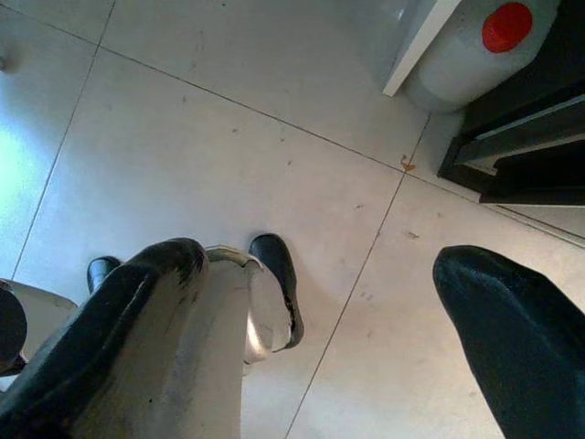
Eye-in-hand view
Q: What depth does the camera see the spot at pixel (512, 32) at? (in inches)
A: 15.2 inches
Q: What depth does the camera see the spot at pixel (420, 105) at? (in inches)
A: 23.2 inches
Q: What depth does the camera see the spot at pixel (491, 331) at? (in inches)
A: 3.0 inches
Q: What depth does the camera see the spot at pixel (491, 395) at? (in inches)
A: 3.1 inches
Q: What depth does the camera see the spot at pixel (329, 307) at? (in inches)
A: 24.9 inches
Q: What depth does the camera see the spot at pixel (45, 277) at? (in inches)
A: 25.9 inches
